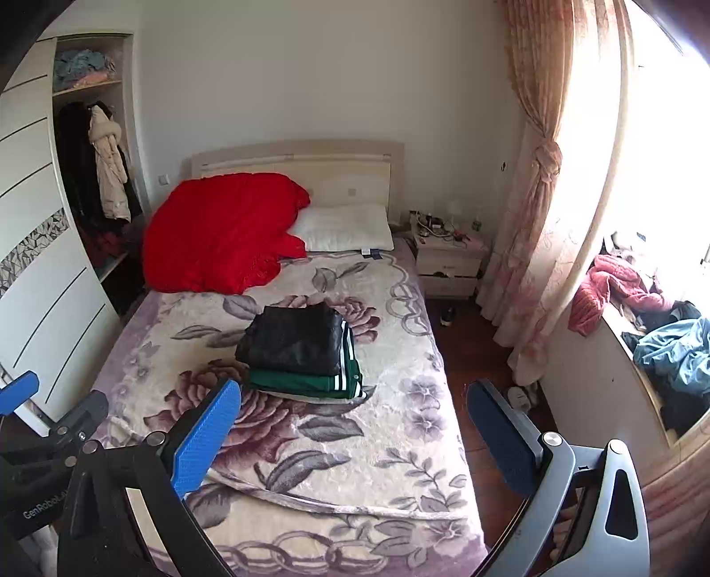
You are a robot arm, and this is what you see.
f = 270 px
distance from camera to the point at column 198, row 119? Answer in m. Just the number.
1.14
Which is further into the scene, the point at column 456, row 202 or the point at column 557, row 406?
point at column 456, row 202
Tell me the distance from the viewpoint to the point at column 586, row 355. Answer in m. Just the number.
0.74
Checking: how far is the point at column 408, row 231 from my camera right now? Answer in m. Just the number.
1.42
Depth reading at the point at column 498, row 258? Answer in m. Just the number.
1.29
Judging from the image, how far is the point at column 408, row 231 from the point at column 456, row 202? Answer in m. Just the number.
0.34
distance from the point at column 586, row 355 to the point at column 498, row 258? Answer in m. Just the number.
0.71
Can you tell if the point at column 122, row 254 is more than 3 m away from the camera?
no
